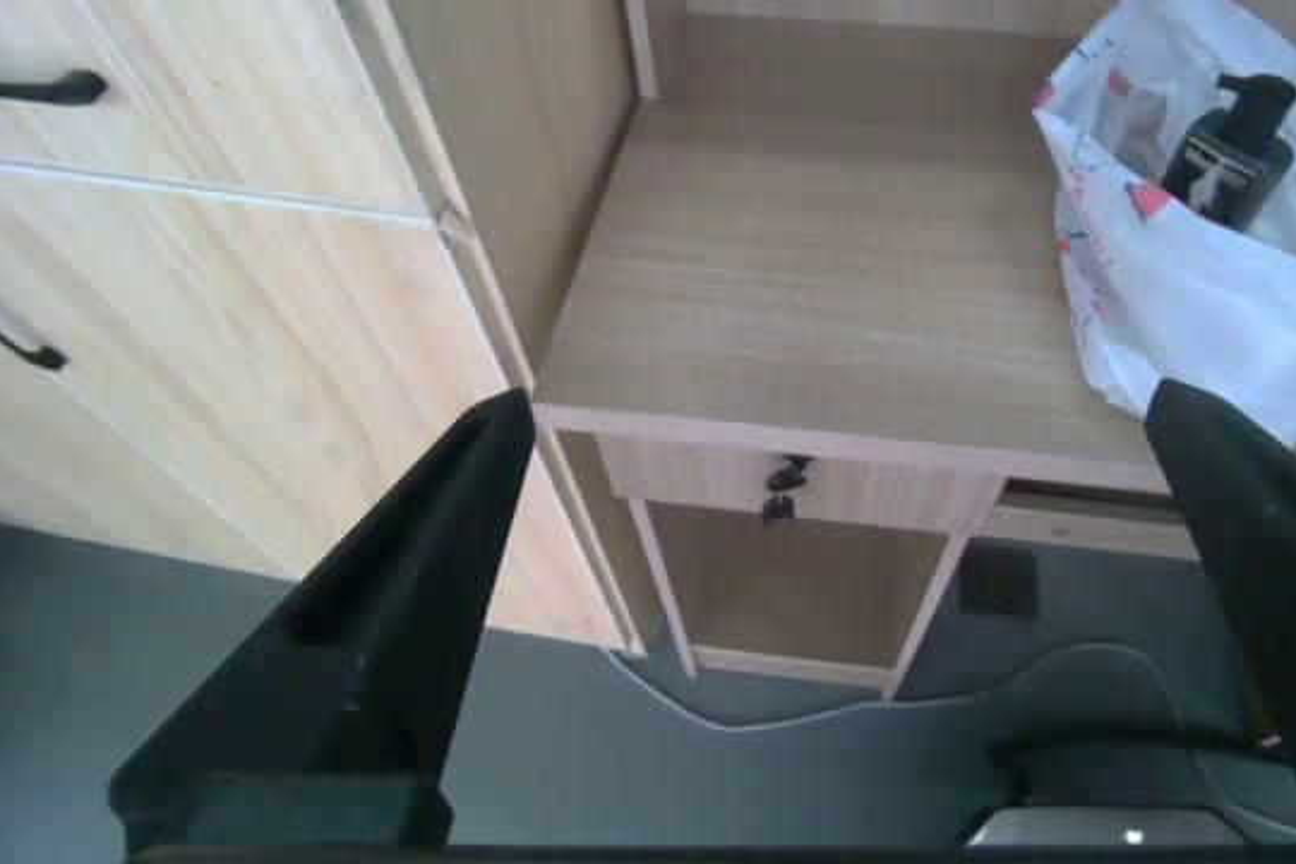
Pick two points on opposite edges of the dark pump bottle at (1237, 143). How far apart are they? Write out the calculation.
Physical size: about 6.3 cm
Endpoints: (1199, 120), (1285, 172)
Apparent size = sqrt((1285 - 1199)^2 + (172 - 120)^2) = 100 px
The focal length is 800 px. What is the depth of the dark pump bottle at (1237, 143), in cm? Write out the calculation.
Distance from the camera = focal length * physical size / apparent size = 800 * 6.3 / 100 = 50.4 cm
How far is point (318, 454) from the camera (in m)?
0.73
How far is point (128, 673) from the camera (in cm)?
117.8
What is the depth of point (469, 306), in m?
0.51
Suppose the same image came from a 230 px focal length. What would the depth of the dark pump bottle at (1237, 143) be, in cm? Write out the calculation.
Distance from the camera = focal length * physical size / apparent size = 230 * 6.3 / 100 = 14.5 cm
